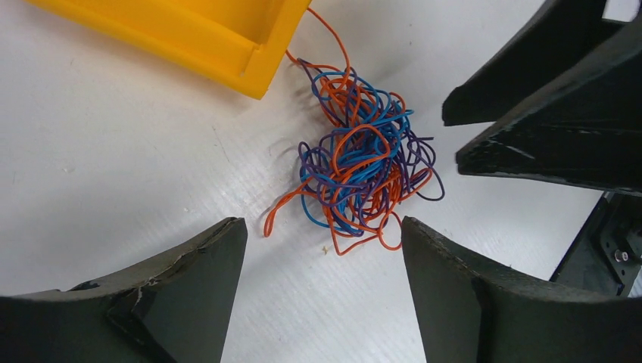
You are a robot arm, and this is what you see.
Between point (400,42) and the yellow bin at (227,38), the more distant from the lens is point (400,42).
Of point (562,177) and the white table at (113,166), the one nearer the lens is point (562,177).
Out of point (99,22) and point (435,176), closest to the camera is point (99,22).
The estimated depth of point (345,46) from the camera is 25cm.
